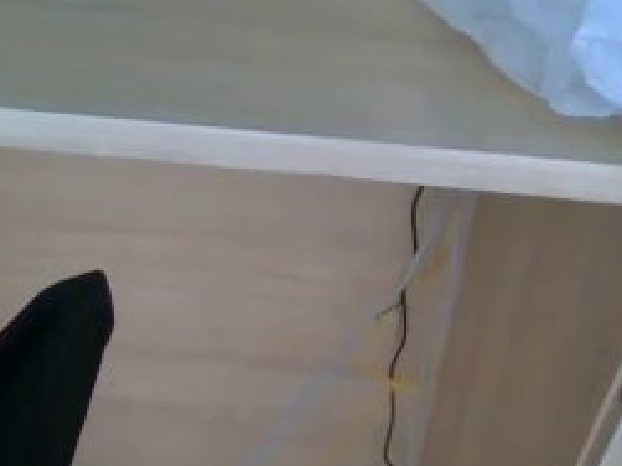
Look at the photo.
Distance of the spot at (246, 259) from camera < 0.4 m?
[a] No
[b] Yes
a

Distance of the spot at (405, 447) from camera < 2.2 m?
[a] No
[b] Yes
b

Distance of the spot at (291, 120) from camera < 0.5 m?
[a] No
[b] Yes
b

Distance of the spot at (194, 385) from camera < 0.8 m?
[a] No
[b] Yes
a

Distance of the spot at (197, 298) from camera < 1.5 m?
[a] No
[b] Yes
b

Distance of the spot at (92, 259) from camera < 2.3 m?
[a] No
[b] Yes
b

